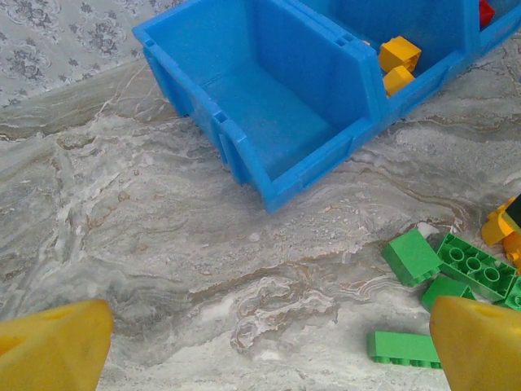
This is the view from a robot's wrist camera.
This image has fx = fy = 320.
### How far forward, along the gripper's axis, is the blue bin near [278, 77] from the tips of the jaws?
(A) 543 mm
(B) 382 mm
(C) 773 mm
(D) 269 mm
(B)

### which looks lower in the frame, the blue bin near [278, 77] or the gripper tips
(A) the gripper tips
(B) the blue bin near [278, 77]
(A)

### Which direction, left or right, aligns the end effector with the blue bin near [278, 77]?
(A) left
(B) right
(B)

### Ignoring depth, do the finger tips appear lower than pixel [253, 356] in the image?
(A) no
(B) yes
(A)

